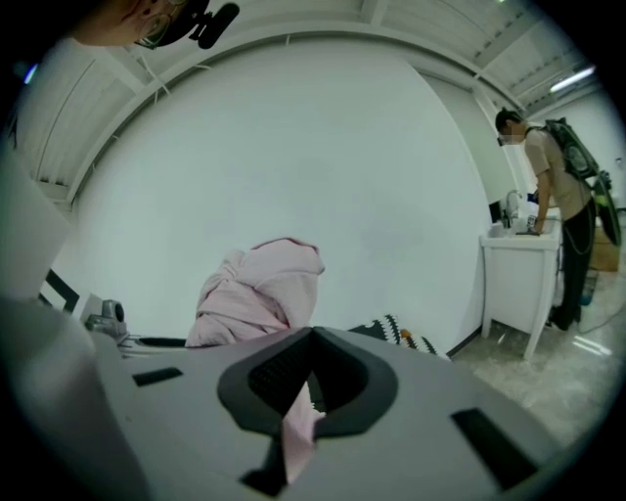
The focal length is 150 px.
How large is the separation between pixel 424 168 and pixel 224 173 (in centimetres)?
99.0

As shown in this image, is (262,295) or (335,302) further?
(335,302)

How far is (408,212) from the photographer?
23.80 inches

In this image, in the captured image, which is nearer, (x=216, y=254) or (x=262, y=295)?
(x=262, y=295)

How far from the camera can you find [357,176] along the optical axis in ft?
1.948

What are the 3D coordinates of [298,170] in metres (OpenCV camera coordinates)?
(-0.069, -0.351, 0.586)

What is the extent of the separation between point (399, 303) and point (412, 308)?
0.086 m

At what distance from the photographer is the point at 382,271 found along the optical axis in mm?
611

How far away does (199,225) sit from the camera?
57.9cm

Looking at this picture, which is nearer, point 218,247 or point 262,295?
point 262,295

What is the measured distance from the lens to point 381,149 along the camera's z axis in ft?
1.937

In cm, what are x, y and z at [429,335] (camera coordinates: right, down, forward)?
(63.7, 46.0, 63.1)

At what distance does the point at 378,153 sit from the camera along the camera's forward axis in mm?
591

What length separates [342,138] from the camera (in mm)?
584

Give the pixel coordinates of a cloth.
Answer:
(295, 426)

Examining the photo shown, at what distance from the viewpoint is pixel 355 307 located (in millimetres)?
615

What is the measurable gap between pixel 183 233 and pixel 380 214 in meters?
0.933

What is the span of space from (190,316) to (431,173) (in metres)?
1.461
